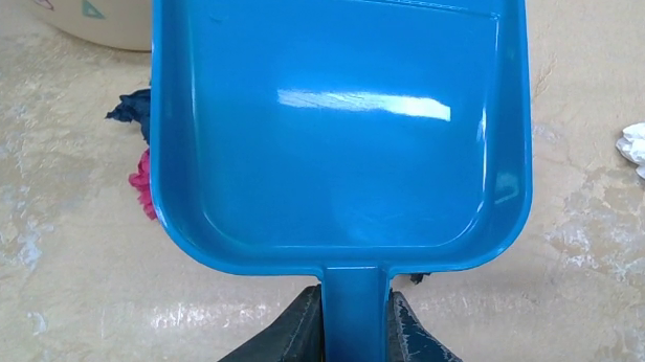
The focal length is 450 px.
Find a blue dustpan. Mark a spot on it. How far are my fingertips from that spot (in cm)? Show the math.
Where the fingertips would meet: at (354, 299), depth: about 14.8 cm
Blue dustpan: at (342, 140), depth: about 15.4 cm
Forward = object depth - fingertip depth = 15.4 - 14.8 = 0.6 cm
Right of the fingertips: about -0.4 cm
Down from the fingertips: about -5.3 cm
Distance = sqrt(forward^2 + right^2 + down^2) = sqrt(0.6^2 + (-0.4)^2 + (-5.3)^2) = 5.3 cm
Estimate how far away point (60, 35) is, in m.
0.31
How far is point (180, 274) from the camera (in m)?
0.28
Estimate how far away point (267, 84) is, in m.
0.15
